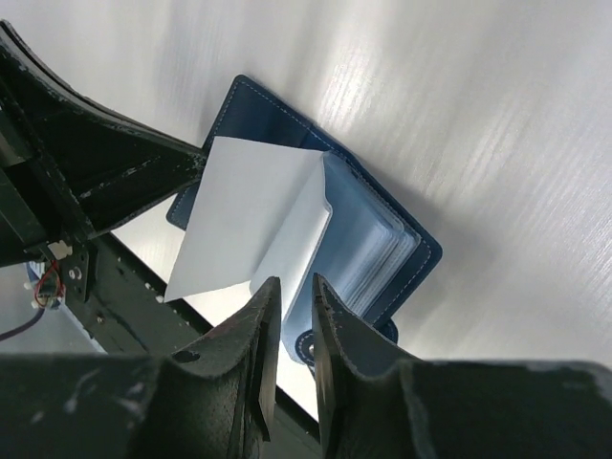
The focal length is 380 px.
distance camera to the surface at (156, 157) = 8.2 in
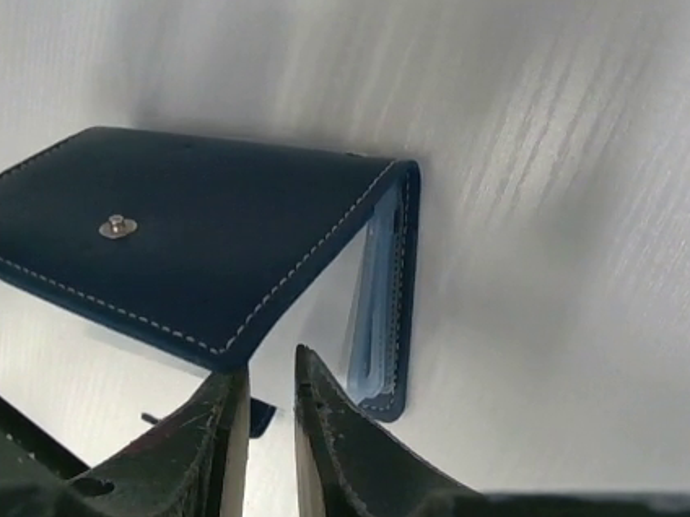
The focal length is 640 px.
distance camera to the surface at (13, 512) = 1.2 in
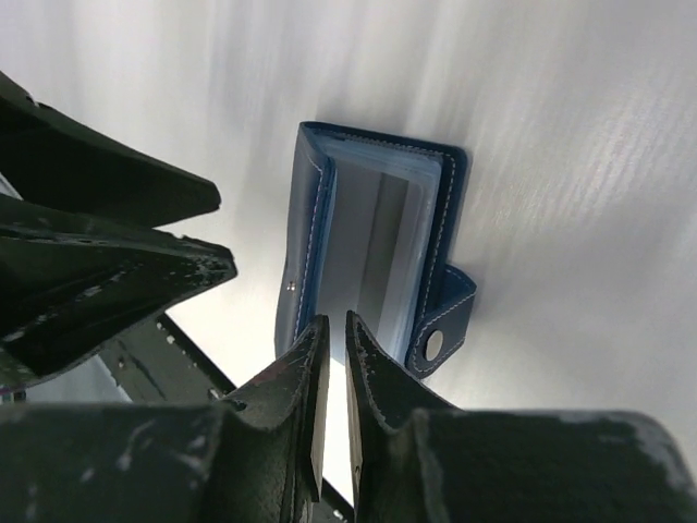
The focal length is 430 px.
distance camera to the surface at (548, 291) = 5.4 in
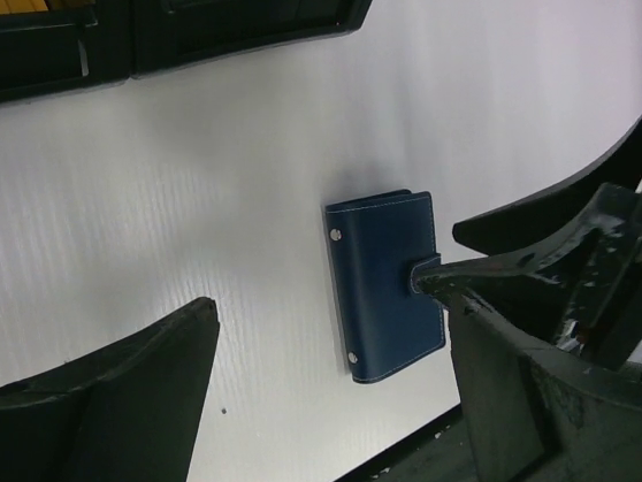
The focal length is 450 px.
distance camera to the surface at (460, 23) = 13.0 in
